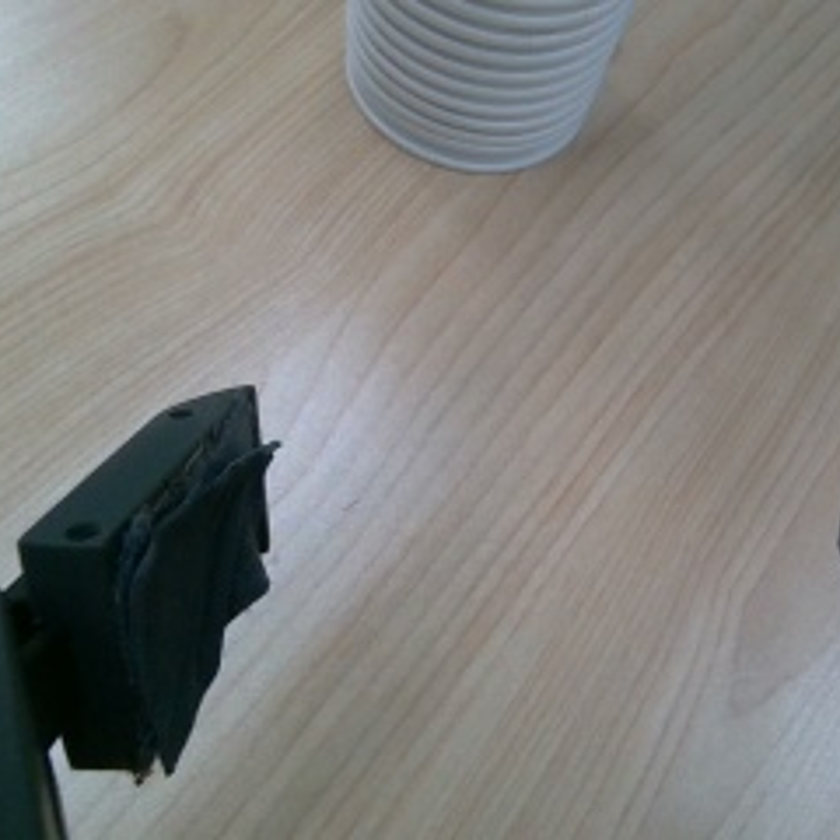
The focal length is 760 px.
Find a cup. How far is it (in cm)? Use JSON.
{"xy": [470, 71], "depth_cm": 17.8}
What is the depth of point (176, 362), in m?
0.175
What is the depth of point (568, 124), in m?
0.207
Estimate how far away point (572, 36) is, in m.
0.174
